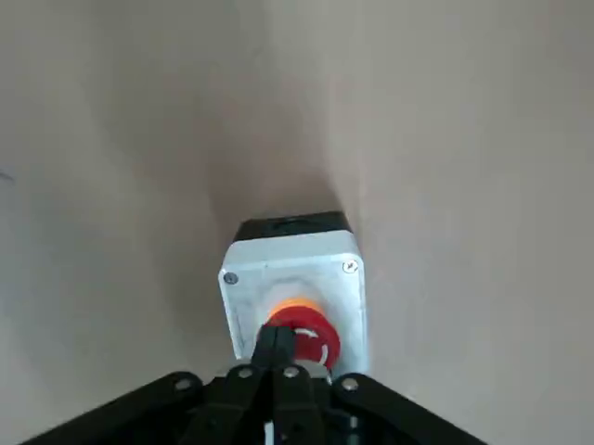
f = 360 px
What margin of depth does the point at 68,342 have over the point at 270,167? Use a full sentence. Compared with the point at 270,167, the point at 68,342 is farther from the lens by 1.8 inches.
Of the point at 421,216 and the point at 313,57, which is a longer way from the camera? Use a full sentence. Of the point at 421,216 and the point at 313,57, the one sitting further away is the point at 421,216.
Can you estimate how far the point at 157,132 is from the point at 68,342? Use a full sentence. Between the point at 68,342 and the point at 157,132, the distance is 6.9 inches.
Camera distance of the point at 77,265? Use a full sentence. The z-distance from the camera to the point at 77,265 is 9.6 inches.
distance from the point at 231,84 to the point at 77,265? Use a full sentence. The 3D distance between the point at 231,84 and the point at 77,265 comes to 6.3 inches.
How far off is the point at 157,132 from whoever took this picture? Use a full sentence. From the lens, the point at 157,132 is about 8.4 inches away.
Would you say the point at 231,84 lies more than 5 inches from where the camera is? yes
